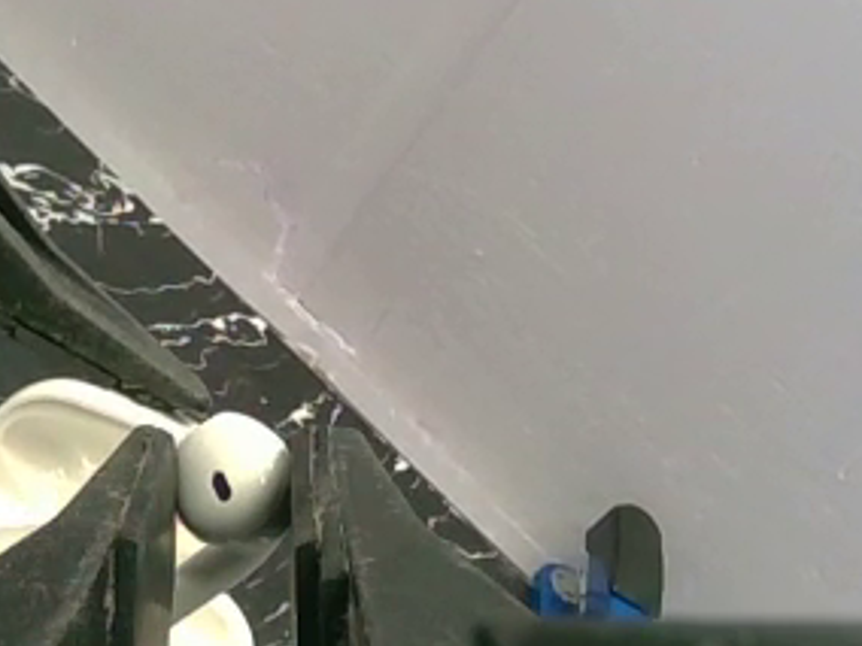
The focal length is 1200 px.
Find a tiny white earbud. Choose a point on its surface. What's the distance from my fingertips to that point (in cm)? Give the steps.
Where the fingertips would meet: at (237, 446), depth ≈ 14.9 cm
Tiny white earbud: at (235, 465), depth ≈ 15.2 cm
Ahead = object depth − fingertip depth = 15.2 − 14.9 = 0.3 cm
Right of the fingertips ≈ 0.0 cm
Down from the fingertips ≈ 0.3 cm
Distance = √(ahead² + right² + down²) = √(0.3² + 0.0² + 0.3²) = 0.4 cm
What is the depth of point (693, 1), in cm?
53.1
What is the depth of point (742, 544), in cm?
54.5
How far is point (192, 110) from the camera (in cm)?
67.6
